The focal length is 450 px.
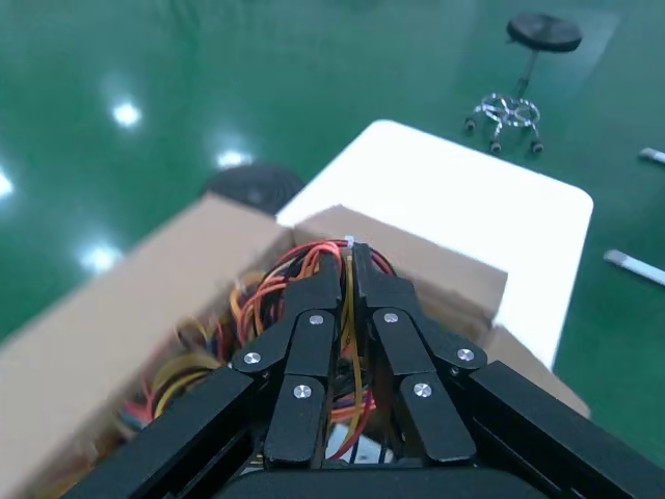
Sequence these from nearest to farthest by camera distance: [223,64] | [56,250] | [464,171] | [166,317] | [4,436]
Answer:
[4,436] → [166,317] → [464,171] → [56,250] → [223,64]

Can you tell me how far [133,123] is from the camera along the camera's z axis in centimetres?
218.9

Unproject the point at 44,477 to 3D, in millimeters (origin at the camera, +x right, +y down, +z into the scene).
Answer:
(-219, 173, 329)

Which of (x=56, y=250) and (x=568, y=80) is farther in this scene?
(x=568, y=80)

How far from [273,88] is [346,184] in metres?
1.686

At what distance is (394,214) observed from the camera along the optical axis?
97.3cm

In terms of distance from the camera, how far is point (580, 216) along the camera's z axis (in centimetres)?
102.4

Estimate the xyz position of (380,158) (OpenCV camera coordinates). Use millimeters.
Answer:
(117, -221, 1110)

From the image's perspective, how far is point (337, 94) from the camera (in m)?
2.542

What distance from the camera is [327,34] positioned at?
2.962 meters

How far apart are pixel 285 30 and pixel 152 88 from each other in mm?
1020

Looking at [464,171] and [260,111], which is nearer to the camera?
[464,171]

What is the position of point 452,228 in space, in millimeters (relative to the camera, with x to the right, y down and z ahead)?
(250, -44, 957)

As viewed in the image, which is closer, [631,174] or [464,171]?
[464,171]

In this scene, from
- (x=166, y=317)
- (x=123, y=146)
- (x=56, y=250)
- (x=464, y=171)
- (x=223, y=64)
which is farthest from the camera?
(x=223, y=64)

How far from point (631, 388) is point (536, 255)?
909 millimetres

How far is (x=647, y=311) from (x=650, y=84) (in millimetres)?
1942

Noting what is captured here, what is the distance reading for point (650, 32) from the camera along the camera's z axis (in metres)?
3.457

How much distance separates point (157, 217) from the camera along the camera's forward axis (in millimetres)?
1833

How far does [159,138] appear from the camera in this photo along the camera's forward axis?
2.142 m

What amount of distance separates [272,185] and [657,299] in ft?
4.963

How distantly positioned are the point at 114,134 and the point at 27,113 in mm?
472

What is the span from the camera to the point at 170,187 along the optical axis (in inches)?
76.78
